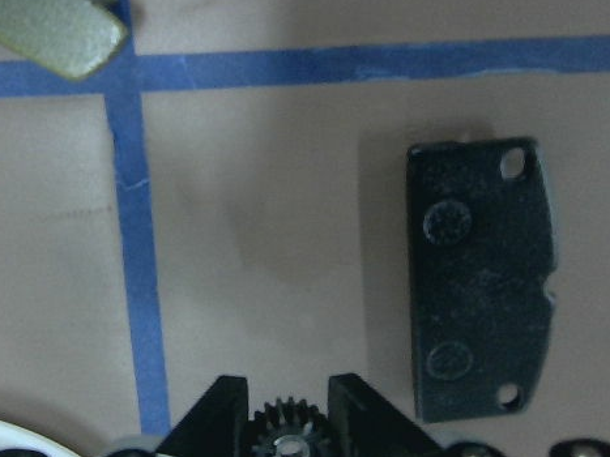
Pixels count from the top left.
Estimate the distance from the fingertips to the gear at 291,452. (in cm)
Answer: About 2.2cm.
